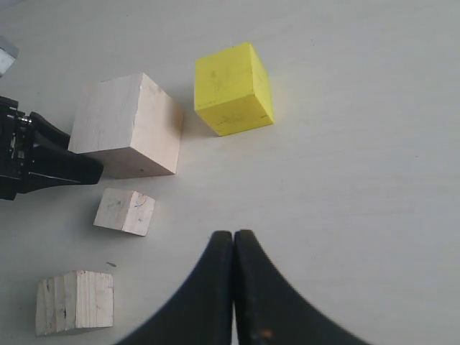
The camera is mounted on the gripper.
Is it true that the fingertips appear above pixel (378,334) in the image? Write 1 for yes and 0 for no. 1.
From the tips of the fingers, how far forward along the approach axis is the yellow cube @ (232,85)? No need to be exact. Around 0.23 m to go.
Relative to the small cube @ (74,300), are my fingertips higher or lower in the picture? In the picture, the fingertips appear higher than the small cube @ (74,300).
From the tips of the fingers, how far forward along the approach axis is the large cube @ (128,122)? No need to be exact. Around 0.22 m to go.
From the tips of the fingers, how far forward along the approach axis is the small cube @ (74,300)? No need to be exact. Around 0.16 m to go.
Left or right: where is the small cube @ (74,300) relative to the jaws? Going by the photo, left.
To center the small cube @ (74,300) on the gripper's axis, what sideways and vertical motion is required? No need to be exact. Move the gripper 0.14 m left and 0.16 m down.
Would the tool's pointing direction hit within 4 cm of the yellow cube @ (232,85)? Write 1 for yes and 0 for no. 1
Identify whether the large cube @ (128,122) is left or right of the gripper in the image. I'd say left.
